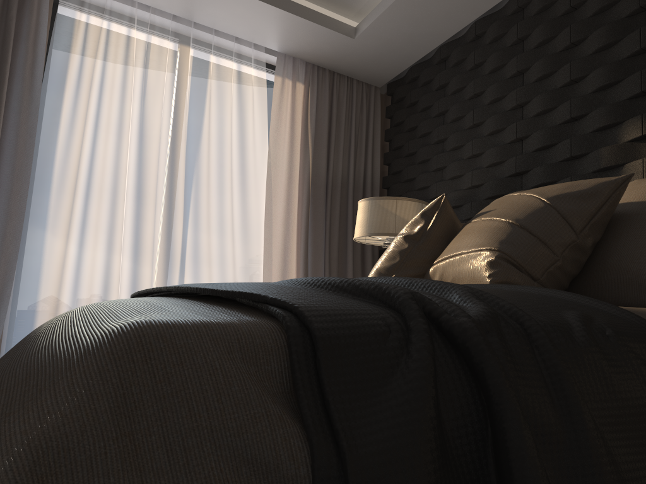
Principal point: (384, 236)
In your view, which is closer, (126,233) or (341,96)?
(126,233)

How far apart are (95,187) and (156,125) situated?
1.80 feet

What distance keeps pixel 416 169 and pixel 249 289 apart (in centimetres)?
349

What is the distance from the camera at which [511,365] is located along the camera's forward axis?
2.01ft

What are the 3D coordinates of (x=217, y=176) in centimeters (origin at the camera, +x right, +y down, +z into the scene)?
(-116, -42, 385)

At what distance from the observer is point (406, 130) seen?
14.0 ft

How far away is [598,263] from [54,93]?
3.17 metres

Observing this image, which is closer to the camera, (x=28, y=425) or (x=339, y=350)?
(x=28, y=425)

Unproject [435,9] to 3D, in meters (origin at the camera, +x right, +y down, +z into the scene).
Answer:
(0.33, -1.43, 3.50)

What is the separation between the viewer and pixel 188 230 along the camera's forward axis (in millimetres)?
3722

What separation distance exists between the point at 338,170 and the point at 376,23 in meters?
1.19

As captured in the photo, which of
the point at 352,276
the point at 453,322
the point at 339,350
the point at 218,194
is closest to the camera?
the point at 339,350

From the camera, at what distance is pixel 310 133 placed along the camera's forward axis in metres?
4.23

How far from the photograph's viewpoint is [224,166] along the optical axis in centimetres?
385

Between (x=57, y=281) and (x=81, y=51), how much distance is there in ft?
4.59

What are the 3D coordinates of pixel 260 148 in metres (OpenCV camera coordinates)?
(-0.90, -0.65, 4.07)

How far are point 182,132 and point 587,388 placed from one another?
3.50 metres

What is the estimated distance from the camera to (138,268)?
344cm

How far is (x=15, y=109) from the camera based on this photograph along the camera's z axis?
10.1ft

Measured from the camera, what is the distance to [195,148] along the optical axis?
377cm

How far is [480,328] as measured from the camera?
1.98 ft

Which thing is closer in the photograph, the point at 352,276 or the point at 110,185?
the point at 110,185

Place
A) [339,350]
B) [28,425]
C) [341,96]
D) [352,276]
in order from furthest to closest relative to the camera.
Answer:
[341,96] > [352,276] > [339,350] > [28,425]
